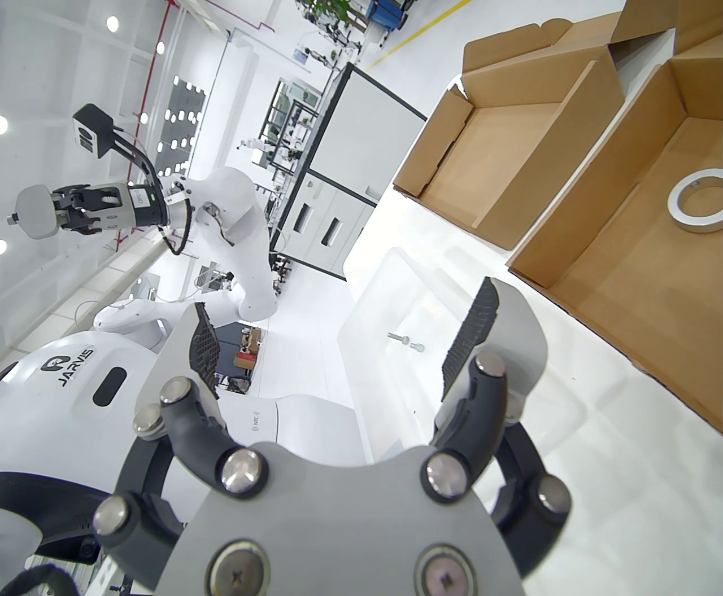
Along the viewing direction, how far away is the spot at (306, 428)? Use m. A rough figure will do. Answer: 0.47 metres
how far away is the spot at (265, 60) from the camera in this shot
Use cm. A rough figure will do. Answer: 487 centimetres
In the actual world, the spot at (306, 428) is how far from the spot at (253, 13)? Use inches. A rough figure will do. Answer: 262 inches
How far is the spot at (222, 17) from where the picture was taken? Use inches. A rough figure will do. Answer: 179 inches
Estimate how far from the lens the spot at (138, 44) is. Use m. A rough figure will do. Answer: 4.06 metres
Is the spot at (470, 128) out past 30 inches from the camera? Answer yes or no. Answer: no
